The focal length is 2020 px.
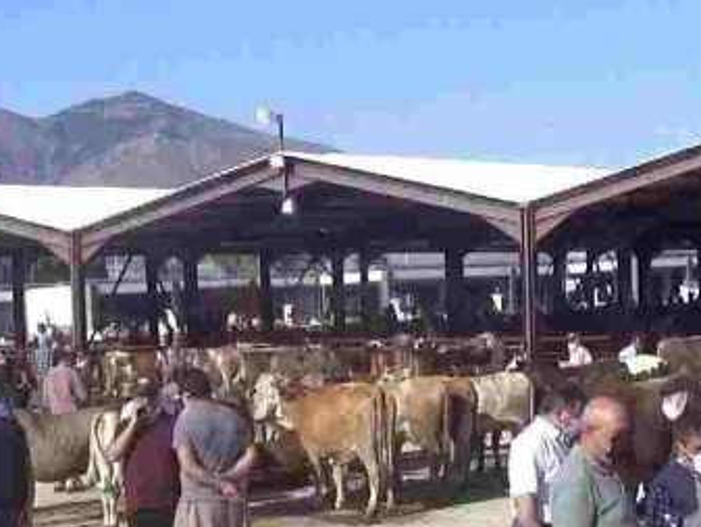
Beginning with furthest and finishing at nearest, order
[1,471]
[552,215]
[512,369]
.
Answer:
[552,215]
[512,369]
[1,471]

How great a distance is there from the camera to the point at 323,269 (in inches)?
2670

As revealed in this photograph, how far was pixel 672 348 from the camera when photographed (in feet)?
105

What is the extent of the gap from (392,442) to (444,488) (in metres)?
2.11

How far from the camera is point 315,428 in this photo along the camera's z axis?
22.2 metres

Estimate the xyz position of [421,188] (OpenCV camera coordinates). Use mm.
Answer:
(1213, -1271, 34508)

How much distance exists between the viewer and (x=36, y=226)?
3958 cm

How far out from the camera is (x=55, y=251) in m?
39.8

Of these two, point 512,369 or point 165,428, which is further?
point 512,369

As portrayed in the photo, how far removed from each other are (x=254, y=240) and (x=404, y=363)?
19.5 meters

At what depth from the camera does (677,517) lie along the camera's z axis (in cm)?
976

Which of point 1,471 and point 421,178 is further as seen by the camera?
point 421,178

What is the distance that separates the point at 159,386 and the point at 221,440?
36.8 feet

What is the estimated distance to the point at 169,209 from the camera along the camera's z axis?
121 feet

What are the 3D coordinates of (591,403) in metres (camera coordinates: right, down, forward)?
(1.05, 0.61, 8.75)

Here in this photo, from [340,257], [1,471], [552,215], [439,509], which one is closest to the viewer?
[1,471]

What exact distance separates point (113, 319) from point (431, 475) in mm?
49154

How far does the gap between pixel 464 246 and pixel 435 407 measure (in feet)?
93.3

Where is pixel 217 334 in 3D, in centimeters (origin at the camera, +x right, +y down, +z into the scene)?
(-302, 163, 4698)

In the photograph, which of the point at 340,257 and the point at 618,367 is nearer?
the point at 618,367

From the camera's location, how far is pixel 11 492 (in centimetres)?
1330

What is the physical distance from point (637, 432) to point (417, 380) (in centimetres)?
1220

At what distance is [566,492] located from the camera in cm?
856
